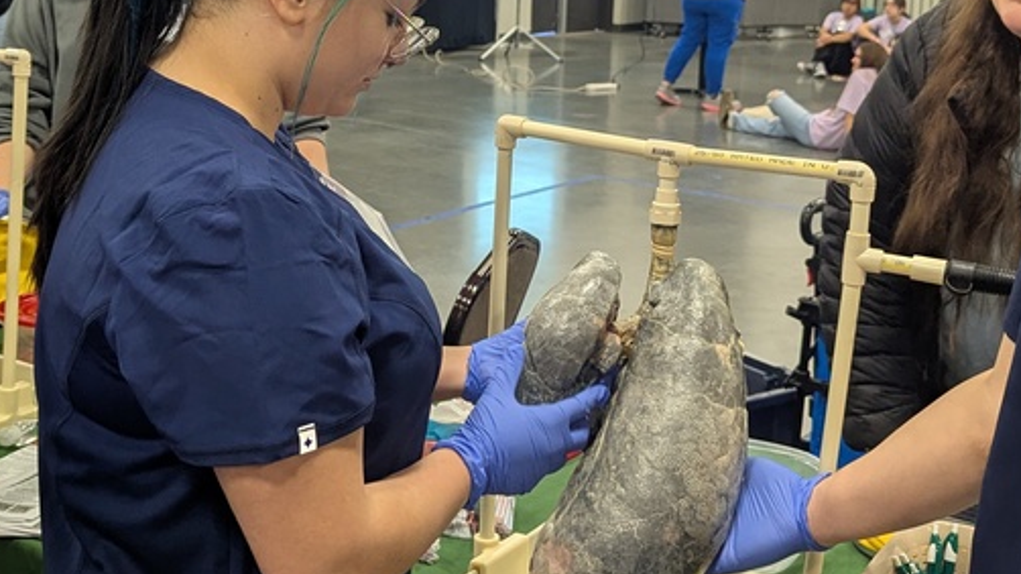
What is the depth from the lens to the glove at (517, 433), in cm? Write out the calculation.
Opposite edges: (467, 501), (609, 391)
Real size across the view ≈ 16.5 cm
Apparent size = sqrt((609 - 467)^2 + (501 - 391)^2) = 180 px
Focal length ≈ 1450 px
Distance from the camera = focal length * real size / apparent size = 1450 * 16.5 / 180 = 132.9 cm
